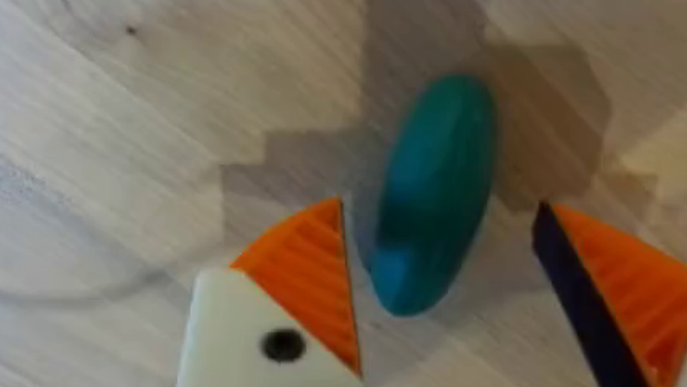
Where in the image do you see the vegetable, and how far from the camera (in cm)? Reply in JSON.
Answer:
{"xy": [436, 194], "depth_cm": 17.3}

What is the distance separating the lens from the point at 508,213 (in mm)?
216

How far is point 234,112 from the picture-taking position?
0.618ft

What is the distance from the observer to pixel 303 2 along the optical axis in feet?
0.569

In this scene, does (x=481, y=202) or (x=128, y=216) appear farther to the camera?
(x=128, y=216)

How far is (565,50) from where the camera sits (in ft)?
0.617

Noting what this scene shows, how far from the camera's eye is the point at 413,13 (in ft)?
0.584

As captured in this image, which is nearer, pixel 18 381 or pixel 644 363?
pixel 644 363

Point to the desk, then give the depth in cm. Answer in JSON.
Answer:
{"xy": [33, 100], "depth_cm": 18.1}

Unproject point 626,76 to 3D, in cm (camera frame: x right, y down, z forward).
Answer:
(9.0, -3.7, 19.4)

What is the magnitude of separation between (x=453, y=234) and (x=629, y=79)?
0.077 m

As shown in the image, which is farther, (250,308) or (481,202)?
(481,202)

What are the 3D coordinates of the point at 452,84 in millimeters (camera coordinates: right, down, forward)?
(31, -31, 172)

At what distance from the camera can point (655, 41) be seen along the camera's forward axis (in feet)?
0.621

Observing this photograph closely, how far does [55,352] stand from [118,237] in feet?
0.218

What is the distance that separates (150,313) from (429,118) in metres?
0.134

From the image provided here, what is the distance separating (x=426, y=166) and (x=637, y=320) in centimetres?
6.6

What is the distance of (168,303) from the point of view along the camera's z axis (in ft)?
0.739

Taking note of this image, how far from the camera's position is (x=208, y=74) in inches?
7.15
